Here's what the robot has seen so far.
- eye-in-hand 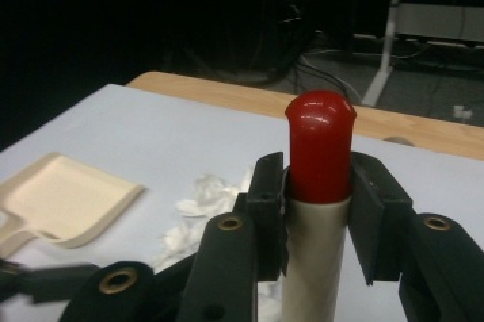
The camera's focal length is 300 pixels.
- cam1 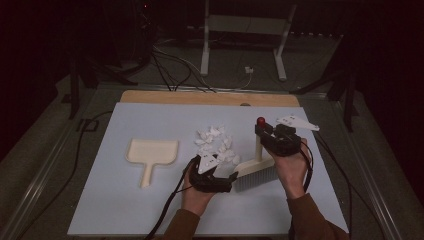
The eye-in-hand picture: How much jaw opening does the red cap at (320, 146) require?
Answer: About 17 millimeters across.
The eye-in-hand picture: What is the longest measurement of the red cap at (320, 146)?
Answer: around 33 millimeters
